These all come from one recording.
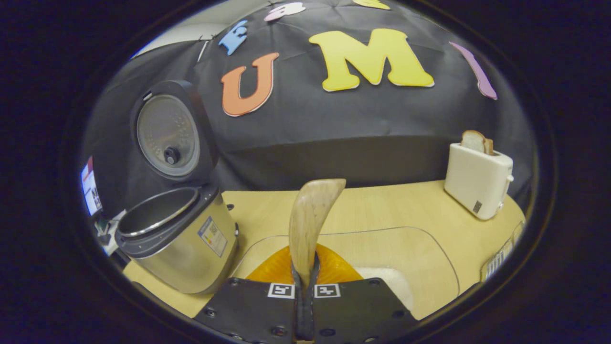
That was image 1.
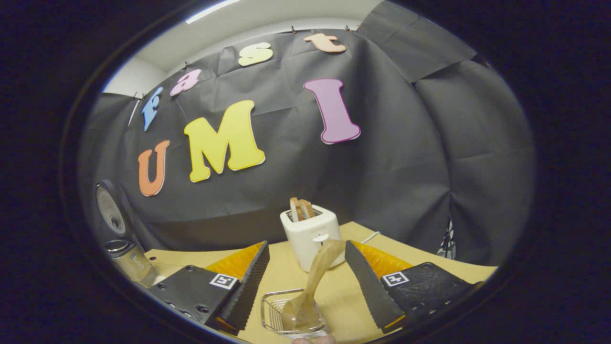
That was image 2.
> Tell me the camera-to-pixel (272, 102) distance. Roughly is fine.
53 centimeters.
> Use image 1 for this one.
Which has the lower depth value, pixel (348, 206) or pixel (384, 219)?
Pixel (384, 219).
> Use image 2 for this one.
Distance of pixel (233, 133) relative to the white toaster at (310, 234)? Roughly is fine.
50 centimeters.
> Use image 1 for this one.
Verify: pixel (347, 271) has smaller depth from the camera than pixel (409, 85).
Yes.
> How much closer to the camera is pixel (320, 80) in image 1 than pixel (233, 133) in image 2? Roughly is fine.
11 centimeters.
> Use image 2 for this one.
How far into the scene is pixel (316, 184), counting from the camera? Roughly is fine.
56 centimeters.
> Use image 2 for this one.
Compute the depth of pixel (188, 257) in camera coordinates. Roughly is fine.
52 centimeters.
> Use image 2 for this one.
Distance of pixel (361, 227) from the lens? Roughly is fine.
56 centimeters.
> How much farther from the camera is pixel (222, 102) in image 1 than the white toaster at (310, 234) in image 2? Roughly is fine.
27 centimeters.
